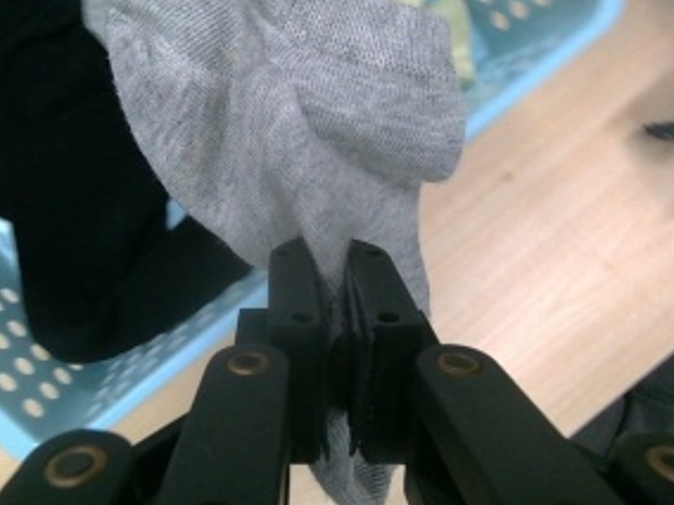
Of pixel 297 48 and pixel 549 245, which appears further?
pixel 549 245

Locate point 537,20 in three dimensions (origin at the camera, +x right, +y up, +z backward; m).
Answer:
(0.088, 0.104, -0.240)

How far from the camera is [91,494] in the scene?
49 mm

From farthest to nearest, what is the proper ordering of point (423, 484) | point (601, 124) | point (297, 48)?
point (601, 124), point (297, 48), point (423, 484)

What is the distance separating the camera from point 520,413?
6.4 cm

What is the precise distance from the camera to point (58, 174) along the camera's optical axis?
0.23m

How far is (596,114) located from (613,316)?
0.385ft

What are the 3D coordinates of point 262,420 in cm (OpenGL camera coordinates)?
(-0.9, -2.0, -6.0)

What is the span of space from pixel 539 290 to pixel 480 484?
0.905 feet

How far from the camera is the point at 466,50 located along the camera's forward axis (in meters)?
0.27

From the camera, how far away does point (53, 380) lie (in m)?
0.22

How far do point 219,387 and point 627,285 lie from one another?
1.034ft

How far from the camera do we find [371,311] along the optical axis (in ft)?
0.27

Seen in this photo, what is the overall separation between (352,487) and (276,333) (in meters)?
0.04

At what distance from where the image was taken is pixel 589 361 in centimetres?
32.4

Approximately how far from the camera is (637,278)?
0.32 metres

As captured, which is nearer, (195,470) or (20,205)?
(195,470)
